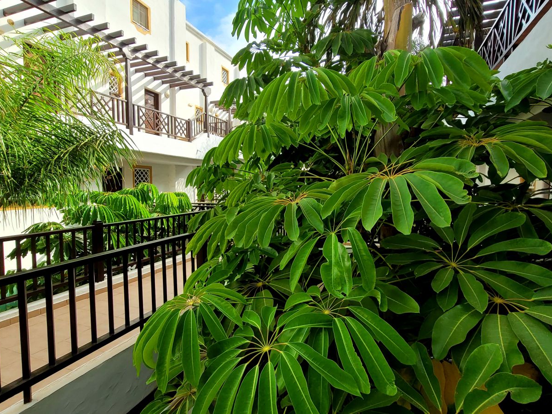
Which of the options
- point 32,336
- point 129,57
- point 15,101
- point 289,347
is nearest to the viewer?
point 289,347

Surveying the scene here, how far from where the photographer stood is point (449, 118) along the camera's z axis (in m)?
1.19

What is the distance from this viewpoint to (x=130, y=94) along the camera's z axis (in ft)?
20.8

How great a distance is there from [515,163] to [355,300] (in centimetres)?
63

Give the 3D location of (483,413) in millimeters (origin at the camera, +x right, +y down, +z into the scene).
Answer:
(525, 523, 767)

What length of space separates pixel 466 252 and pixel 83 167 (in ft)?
10.9

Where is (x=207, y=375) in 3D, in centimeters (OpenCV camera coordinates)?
(-16, 40, 72)

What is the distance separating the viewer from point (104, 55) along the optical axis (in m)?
3.30

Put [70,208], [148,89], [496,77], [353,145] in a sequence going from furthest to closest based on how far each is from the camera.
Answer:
[148,89]
[70,208]
[353,145]
[496,77]

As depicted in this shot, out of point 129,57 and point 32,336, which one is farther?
point 129,57

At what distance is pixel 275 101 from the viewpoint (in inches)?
35.9

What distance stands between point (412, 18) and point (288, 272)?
1.34 m

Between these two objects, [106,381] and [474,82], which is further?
[106,381]

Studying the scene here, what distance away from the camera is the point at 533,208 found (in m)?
0.92

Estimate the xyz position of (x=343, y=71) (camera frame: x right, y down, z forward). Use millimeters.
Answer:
(474, -945, 2100)

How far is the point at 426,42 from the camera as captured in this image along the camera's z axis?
2331 millimetres

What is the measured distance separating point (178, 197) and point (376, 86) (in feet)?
18.1

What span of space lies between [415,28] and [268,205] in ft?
5.61

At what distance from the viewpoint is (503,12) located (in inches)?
123

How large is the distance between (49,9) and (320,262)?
6.07 m

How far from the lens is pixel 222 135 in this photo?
1123 centimetres

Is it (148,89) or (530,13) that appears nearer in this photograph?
(530,13)

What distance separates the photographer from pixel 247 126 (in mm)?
1257
